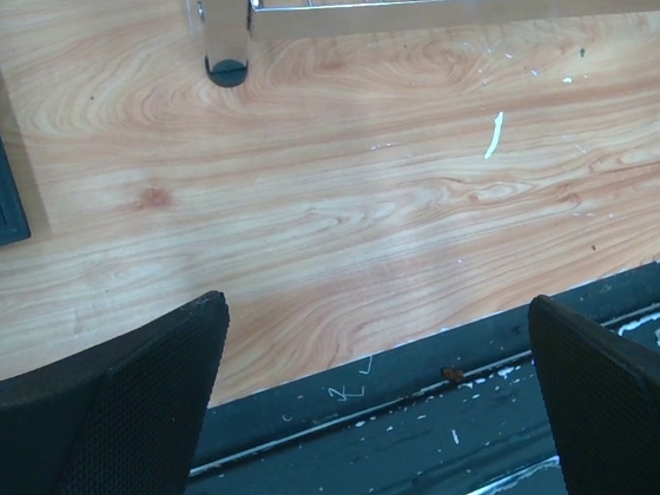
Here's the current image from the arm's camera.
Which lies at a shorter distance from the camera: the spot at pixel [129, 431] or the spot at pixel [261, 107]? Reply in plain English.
Between the spot at pixel [129, 431] and the spot at pixel [261, 107], the one that comes first in depth is the spot at pixel [129, 431].

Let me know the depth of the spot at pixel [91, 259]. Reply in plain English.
The z-distance from the camera to the spot at pixel [91, 259] is 27.2cm.

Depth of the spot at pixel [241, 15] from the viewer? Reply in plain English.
In camera coordinates, the spot at pixel [241, 15] has a depth of 22.9cm.

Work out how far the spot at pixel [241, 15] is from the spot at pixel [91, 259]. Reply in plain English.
Between the spot at pixel [241, 15] and the spot at pixel [91, 259], the distance is 14.3cm.

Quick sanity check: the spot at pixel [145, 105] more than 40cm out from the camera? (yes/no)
no

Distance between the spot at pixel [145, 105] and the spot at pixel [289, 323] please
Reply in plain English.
The estimated distance from the spot at pixel [289, 323] to the spot at pixel [145, 105] is 14.1cm.

